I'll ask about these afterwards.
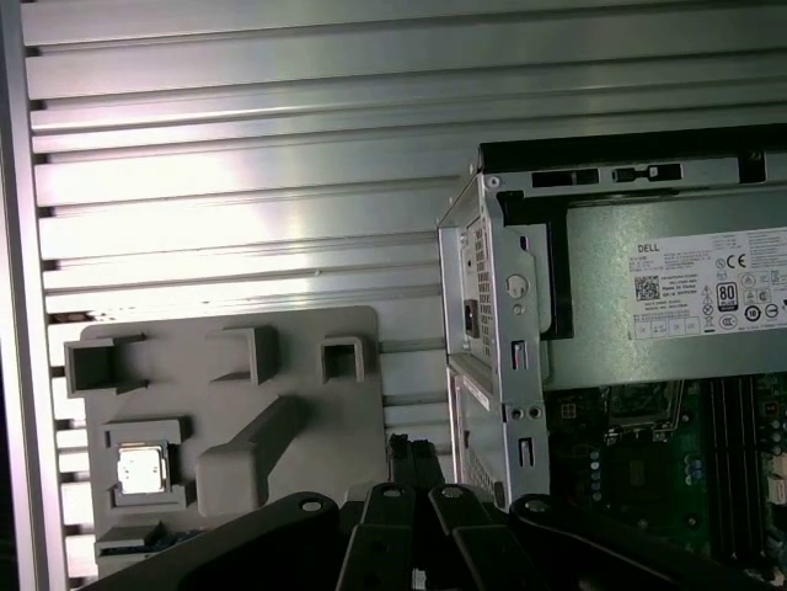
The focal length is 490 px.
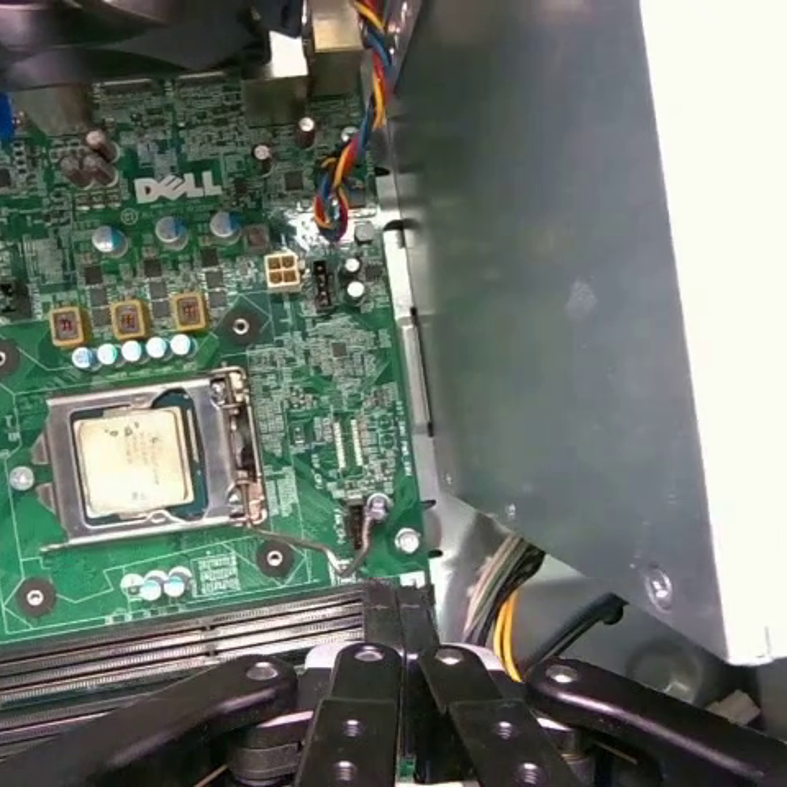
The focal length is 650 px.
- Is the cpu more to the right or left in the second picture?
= left
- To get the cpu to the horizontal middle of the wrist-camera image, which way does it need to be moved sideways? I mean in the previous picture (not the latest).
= right
